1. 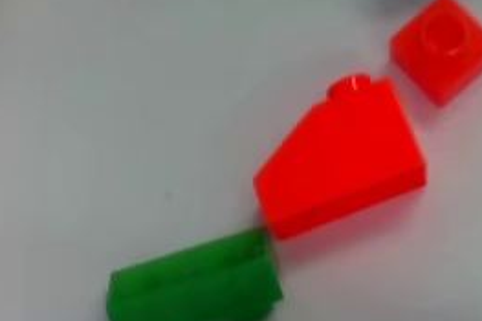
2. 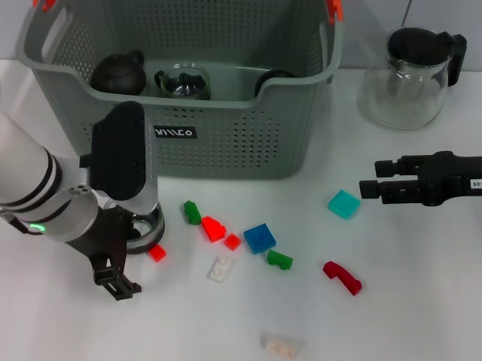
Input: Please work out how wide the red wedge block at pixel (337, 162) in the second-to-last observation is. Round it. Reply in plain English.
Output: My estimate is 2 cm.
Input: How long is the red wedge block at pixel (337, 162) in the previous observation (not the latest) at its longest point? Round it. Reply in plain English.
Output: I'd put the red wedge block at pixel (337, 162) in the previous observation (not the latest) at 3 cm.
